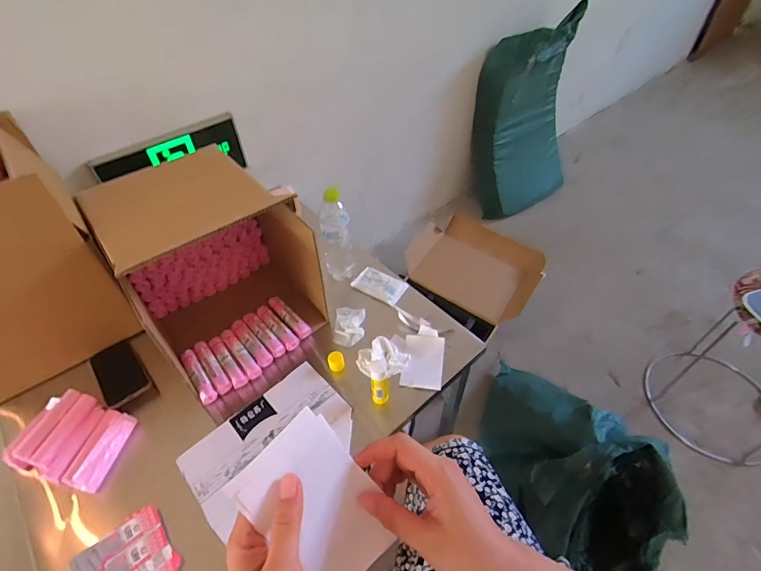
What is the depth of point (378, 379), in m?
0.703
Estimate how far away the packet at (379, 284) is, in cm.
94.5
